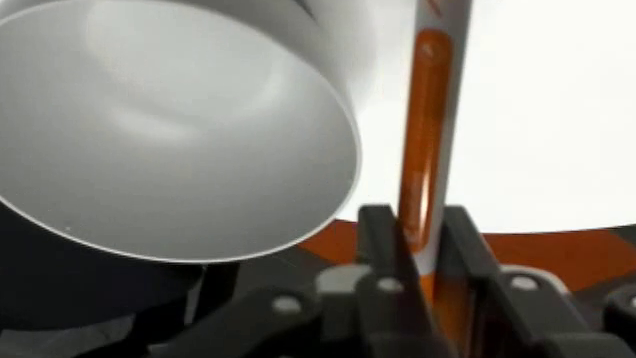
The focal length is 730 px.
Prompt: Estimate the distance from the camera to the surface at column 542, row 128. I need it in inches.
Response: 15.4

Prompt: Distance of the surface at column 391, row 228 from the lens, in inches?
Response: 6.1

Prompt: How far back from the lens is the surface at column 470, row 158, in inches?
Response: 16.3

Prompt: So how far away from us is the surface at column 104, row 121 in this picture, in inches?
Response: 14.4

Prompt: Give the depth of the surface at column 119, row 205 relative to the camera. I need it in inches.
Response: 14.6

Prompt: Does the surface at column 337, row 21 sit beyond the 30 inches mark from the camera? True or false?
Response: False

